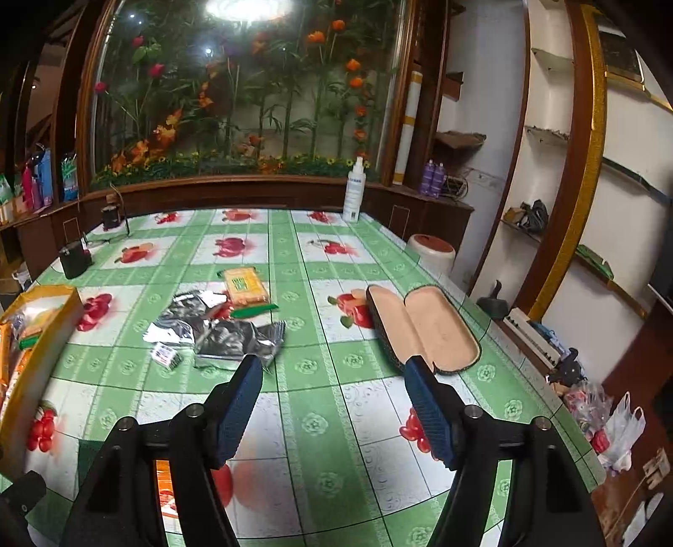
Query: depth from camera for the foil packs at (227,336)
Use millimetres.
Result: The depth is 244 millimetres.
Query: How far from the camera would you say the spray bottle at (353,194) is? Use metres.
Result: The camera is 0.631 metres from the spray bottle at (353,194).
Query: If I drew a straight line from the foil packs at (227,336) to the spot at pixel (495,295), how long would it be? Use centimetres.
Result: The distance is about 141.6 centimetres.
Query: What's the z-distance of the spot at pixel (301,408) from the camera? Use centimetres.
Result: 21.8 centimetres.
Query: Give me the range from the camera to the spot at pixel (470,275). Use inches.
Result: I'd say 61.3 inches.
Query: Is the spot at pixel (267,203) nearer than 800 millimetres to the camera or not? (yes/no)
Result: No
